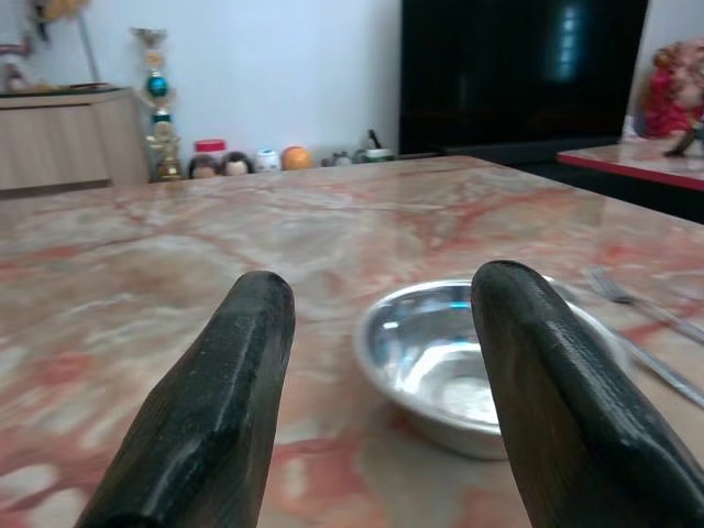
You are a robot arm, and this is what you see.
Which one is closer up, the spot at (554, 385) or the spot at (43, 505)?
Pretty sure it's the spot at (554, 385).

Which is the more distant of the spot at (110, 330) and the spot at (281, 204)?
The more distant is the spot at (281, 204).

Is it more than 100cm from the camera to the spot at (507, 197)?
no

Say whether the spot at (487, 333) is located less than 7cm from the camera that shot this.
no

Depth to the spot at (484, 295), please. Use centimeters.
Around 9.8cm.

